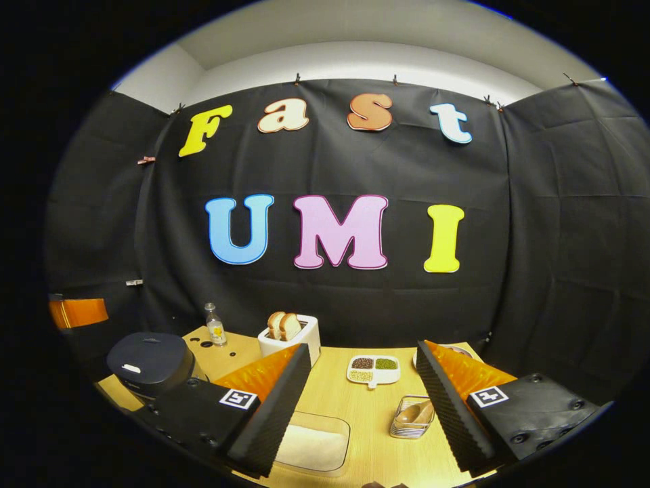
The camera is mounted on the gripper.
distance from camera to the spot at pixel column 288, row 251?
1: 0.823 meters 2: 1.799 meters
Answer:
1: 0.823 meters
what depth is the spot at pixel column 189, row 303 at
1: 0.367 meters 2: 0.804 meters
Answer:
2: 0.804 meters
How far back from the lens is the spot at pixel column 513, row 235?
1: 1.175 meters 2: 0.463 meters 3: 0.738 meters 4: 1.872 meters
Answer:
3: 0.738 meters
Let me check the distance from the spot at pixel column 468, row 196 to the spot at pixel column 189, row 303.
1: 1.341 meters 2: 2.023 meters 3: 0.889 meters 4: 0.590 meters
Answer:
1: 1.341 meters
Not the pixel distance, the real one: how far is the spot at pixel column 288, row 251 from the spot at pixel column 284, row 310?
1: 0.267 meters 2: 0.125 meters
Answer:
1: 0.267 meters
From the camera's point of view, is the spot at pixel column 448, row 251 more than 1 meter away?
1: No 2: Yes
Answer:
1: No
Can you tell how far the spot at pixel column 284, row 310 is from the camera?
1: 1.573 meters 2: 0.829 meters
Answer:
2: 0.829 meters
